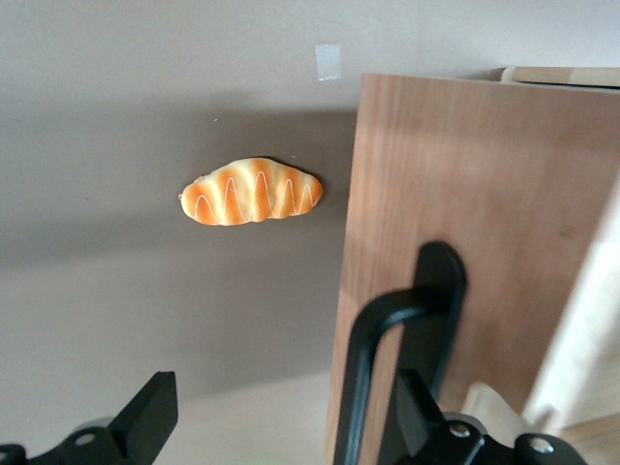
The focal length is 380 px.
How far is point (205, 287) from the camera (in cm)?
41.2
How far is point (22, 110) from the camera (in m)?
0.301
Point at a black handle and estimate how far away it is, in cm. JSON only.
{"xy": [359, 373], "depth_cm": 14.9}
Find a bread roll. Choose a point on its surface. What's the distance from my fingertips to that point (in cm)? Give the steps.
Where the fingertips would meet: pixel (285, 358), depth ≈ 16.3 cm
Bread roll: pixel (253, 192), depth ≈ 34.6 cm
Ahead = object depth - fingertip depth = 34.6 - 16.3 = 18.3 cm
Right of the fingertips ≈ -4.3 cm
Down from the fingertips ≈ -9.4 cm
Total distance = √(ahead² + right² + down²) = √(18.3² + (-4.3)² + (-9.4)²) = 21.0 cm
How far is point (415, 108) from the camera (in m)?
0.162
